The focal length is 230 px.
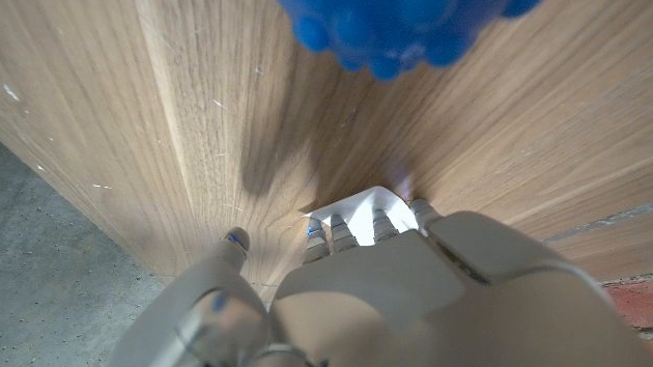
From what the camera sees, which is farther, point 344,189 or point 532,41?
point 344,189

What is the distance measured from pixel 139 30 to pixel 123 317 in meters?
0.832

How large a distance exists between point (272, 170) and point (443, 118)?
0.362ft

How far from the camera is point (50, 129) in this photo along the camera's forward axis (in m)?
0.136

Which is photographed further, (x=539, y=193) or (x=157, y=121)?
(x=539, y=193)

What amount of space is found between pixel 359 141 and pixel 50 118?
17.9 centimetres

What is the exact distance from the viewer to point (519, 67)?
10.4cm

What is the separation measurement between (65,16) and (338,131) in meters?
0.121

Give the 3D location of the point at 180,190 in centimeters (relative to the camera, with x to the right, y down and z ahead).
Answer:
(-12.2, 0.5, 18.9)

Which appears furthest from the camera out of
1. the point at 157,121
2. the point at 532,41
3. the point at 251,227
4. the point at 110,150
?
the point at 251,227

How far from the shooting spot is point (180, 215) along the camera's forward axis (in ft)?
0.741

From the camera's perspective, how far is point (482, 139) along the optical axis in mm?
137

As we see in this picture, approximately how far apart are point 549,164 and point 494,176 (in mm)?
30

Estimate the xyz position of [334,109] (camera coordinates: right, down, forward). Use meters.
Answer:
(0.004, -0.035, 0.122)

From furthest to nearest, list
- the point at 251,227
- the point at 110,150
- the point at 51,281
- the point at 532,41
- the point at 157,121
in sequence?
the point at 51,281
the point at 251,227
the point at 110,150
the point at 157,121
the point at 532,41

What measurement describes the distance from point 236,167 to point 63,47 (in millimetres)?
92

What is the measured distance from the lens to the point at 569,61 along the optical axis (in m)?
0.102

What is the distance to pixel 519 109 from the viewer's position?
0.396ft

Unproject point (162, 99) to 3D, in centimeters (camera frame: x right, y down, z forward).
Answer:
(-8.5, -4.0, 11.8)

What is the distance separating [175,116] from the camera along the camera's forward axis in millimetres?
127

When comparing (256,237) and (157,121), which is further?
(256,237)

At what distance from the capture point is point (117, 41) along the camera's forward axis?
0.096 metres

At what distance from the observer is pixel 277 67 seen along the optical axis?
0.342 ft
